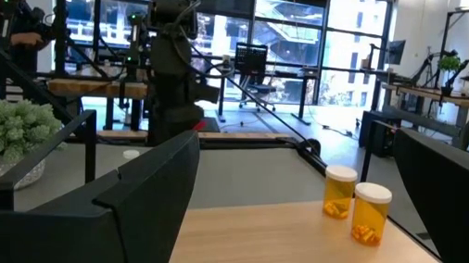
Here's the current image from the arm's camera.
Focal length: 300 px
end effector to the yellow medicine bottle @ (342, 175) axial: 10.4 inches
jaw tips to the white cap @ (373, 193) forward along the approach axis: 8.8 inches
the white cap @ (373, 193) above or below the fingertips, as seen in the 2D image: below
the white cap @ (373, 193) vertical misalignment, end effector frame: down by 7.8 inches
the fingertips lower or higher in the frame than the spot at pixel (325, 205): higher
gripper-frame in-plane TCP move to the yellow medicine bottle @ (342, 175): right by 3.3 inches and down by 7.9 inches
